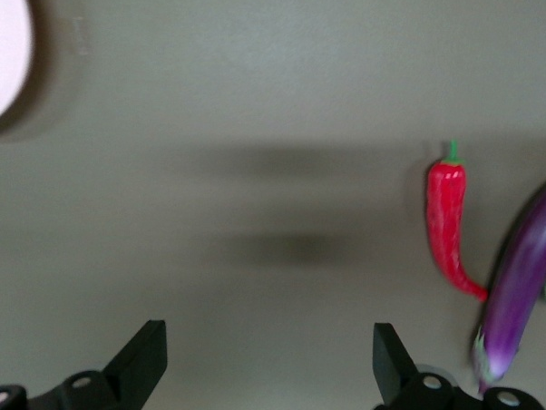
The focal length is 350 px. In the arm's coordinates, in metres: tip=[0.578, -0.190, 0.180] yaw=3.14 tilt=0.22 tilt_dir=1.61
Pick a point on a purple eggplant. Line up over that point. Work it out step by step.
Purple eggplant: pixel (539, 238)
Going straight down, the gripper lands at: (279, 205)
Gap right in the image ≈ 0.236 m
Gap up in the image ≈ -0.030 m
Image right, in the arm's axes = (cos(yaw), sin(yaw)) = (cos(3.14), sin(3.14)) = (-1.000, 0.002)
Image up, in the arm's axes = (-sin(yaw), cos(yaw)) = (-0.002, -1.000)
Move = gap right × image right + gap up × image up = 0.236 × (-1.000, 0.002) + (-0.030) × (-0.002, -1.000) = (-0.236, 0.030) m
Target = tip + move = (0.578, -0.190) + (-0.236, 0.030) = (0.342, -0.160) m
Length of the move = √((-0.236)² + 0.030²) = 0.238 m
Lined up already (within 0.02 m)? 0.238 ≥ 0.02, so no
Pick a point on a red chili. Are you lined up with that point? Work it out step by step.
Red chili: pixel (446, 178)
Going straight down, the gripper lands at: (279, 205)
Gap right in the image ≈ 0.147 m
Gap up in the image ≈ 0.028 m
Image right, in the arm's axes = (cos(yaw), sin(yaw)) = (cos(3.14), sin(3.14)) = (-1.000, 0.002)
Image up, in the arm's axes = (-sin(yaw), cos(yaw)) = (-0.002, -1.000)
Move = gap right × image right + gap up × image up = 0.147 × (-1.000, 0.002) + 0.028 × (-0.002, -1.000) = (-0.147, -0.028) m
Target = tip + move = (0.578, -0.190) + (-0.147, -0.028) = (0.431, -0.218) m
Length of the move = √((-0.147)² + (-0.028)²) = 0.150 m
Lined up (within 0.02 m)? 0.150 ≥ 0.02, so no
